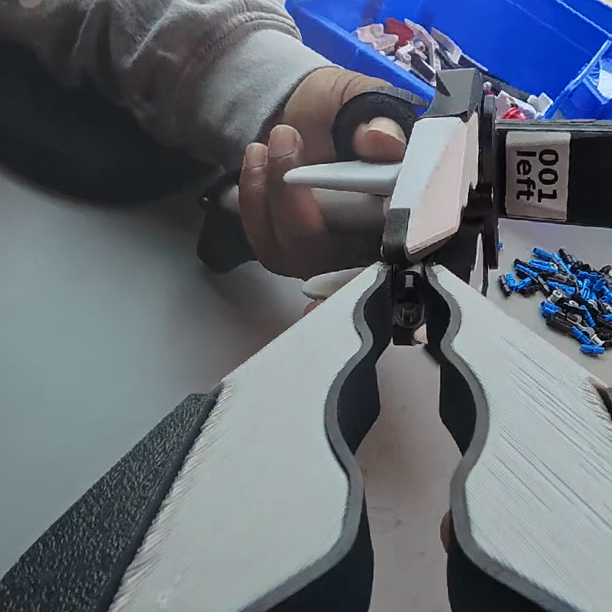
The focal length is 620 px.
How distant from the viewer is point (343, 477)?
0.262 feet

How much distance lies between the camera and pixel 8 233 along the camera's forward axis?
0.959 ft

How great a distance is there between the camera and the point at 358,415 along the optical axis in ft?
0.331

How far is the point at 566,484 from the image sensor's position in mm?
74

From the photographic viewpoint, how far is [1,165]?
1.054ft

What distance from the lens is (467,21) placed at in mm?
667

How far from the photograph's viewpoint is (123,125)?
353mm
